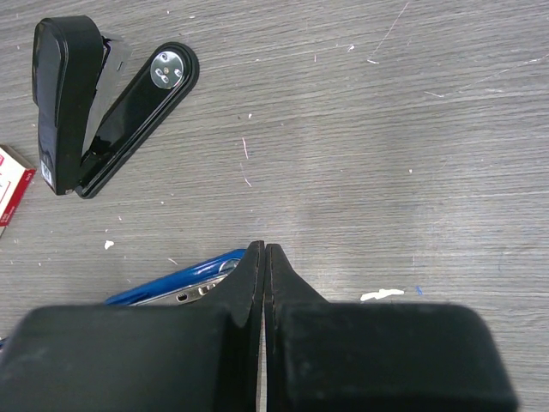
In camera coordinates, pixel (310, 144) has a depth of 25.1 cm.
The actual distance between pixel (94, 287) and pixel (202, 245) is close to 11.9 cm.
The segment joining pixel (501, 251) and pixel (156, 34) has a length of 30.6 cm.
